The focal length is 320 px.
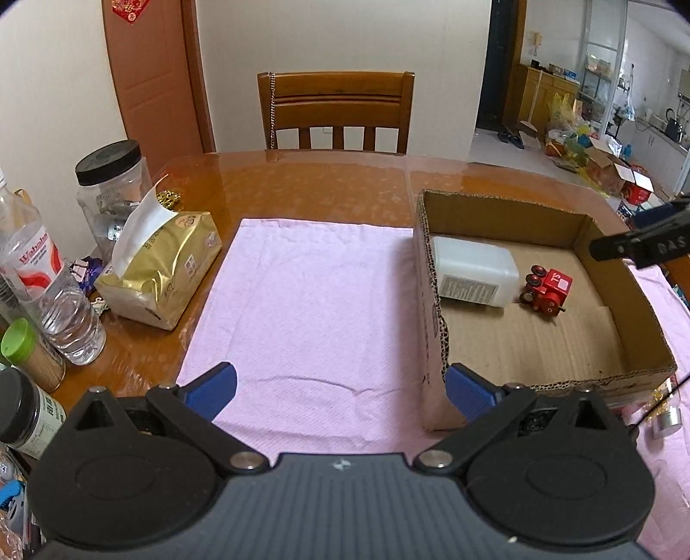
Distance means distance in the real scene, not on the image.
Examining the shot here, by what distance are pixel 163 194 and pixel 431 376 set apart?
48.3 centimetres

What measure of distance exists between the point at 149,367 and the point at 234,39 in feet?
6.69

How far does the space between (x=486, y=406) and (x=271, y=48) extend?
2099 millimetres

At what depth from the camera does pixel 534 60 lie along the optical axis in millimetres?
2471

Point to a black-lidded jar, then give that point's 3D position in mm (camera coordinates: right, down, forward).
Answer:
(112, 190), at (-263, -114, 287)

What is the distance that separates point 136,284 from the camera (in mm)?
260

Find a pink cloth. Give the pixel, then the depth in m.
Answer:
(311, 310), 0.311 m

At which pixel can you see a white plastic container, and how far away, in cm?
(472,272), 26.9 cm

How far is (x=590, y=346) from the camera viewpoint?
0.841ft

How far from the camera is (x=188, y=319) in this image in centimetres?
30.3

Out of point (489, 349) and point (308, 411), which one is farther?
point (489, 349)

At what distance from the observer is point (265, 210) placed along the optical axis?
43.0cm

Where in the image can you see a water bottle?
(48, 280)

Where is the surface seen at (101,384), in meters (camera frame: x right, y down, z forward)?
(-0.240, 0.095, 0.244)

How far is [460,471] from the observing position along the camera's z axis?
57mm

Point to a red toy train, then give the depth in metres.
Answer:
(547, 290), 0.277 metres

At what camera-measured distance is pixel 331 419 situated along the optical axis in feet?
0.78

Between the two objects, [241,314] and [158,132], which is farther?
[158,132]

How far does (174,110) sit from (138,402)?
6.477 ft

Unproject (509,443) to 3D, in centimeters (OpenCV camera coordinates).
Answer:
(3.8, 3.5, 6.0)

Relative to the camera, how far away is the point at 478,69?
149.2 cm

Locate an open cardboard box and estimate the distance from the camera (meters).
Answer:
(431,302), 0.237 meters

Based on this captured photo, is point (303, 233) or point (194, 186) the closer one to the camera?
point (303, 233)
